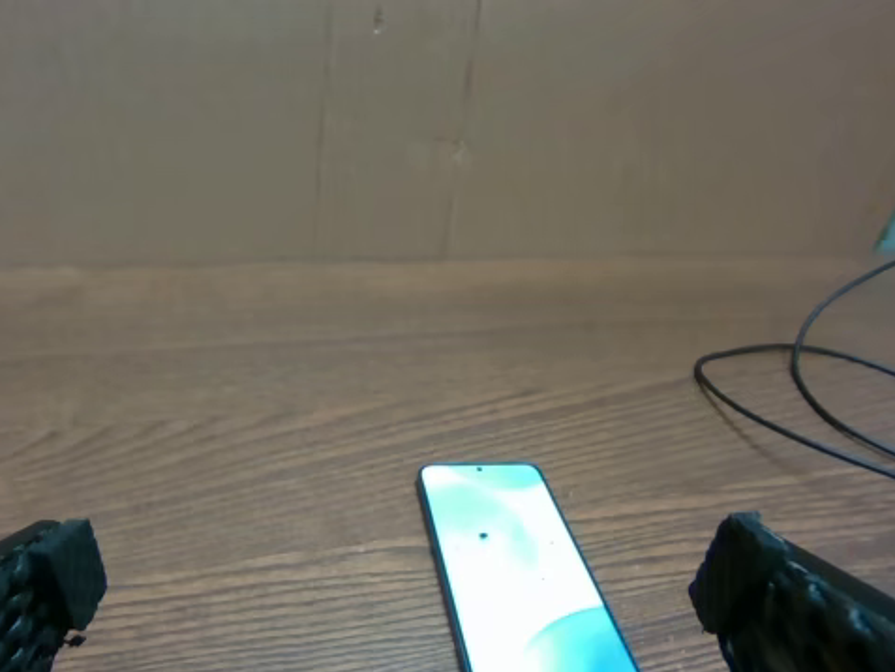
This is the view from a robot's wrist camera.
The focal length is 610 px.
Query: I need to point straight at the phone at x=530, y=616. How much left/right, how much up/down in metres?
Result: right by 0.071, down by 0.164
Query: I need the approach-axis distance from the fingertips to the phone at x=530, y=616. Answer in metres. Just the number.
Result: 0.123
